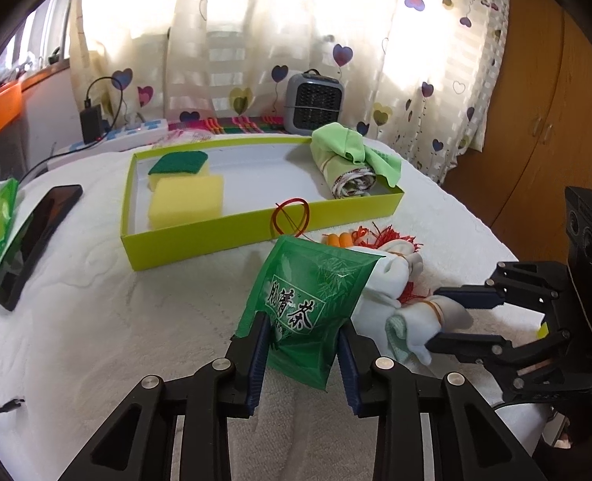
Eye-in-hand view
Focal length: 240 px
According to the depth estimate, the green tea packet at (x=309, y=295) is 10.6cm from the camera.
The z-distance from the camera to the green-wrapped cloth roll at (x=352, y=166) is 24.1cm.
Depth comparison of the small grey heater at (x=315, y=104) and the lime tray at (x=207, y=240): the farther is the small grey heater.
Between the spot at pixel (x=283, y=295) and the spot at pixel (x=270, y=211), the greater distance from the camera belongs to the spot at pixel (x=270, y=211).
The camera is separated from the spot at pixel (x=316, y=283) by 10.7cm.
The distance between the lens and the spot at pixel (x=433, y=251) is 24.2cm.
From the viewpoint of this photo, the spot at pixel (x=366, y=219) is 25.3cm away.
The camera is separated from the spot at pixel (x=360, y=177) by 24.6cm.
